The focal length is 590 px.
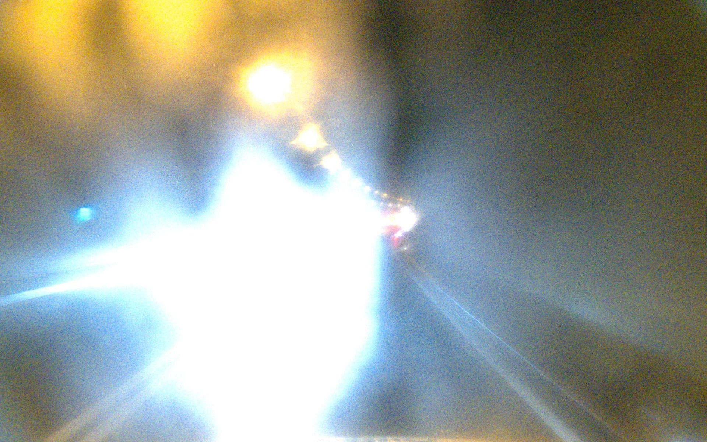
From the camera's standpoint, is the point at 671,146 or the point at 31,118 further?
the point at 31,118

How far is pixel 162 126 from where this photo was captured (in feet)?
65.6

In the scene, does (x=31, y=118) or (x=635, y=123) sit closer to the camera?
(x=635, y=123)

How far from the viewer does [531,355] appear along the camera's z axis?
644 centimetres

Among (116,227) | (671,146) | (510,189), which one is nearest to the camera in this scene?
(671,146)

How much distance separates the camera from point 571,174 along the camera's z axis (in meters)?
9.14

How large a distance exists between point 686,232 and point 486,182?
9.10 m

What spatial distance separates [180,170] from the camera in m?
23.1

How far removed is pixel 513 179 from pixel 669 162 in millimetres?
6092

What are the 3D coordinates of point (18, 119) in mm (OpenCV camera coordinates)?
(-7031, -1915, 12269)

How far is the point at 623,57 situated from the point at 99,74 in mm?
12035

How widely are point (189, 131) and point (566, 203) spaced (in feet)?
54.9

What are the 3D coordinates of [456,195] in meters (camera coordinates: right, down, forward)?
(3.32, -0.70, 20.25)

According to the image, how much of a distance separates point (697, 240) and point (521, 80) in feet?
18.2

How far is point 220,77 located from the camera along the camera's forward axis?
15622 millimetres

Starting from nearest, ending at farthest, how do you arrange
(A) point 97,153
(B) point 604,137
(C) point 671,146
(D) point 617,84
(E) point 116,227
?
(C) point 671,146, (D) point 617,84, (B) point 604,137, (A) point 97,153, (E) point 116,227

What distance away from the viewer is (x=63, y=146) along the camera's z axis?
14343 mm

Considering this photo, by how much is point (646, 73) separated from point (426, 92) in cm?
1098

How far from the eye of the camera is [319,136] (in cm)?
2692

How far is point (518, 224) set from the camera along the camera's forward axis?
1207 cm

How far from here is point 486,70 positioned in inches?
489

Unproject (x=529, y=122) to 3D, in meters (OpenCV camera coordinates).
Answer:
(3.14, -1.67, 10.94)

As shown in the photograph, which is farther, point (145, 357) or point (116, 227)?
point (116, 227)
